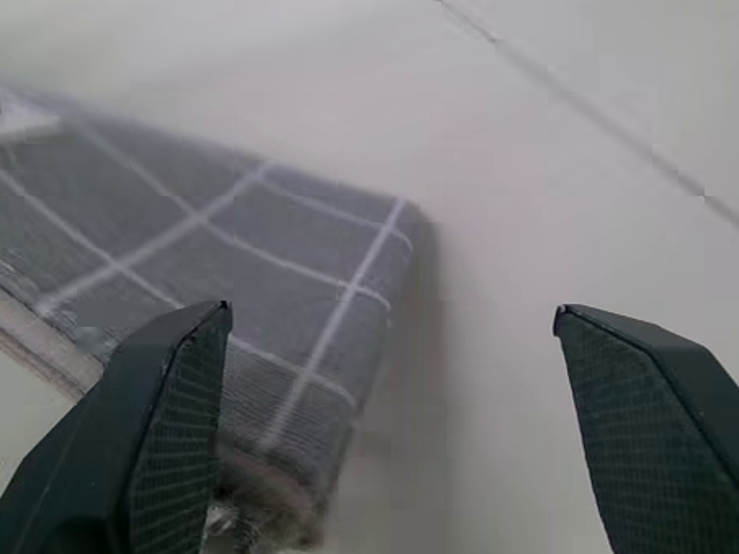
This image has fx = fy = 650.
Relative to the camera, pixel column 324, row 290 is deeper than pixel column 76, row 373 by 5.7 cm.
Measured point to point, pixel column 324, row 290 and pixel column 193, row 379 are 7.8 cm apart.
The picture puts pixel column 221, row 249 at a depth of 15.6 cm.
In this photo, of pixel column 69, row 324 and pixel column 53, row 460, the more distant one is pixel column 69, row 324.
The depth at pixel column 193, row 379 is 7.9 cm.
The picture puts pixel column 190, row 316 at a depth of 9.0 cm.
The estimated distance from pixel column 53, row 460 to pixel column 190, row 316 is 3.1 cm.
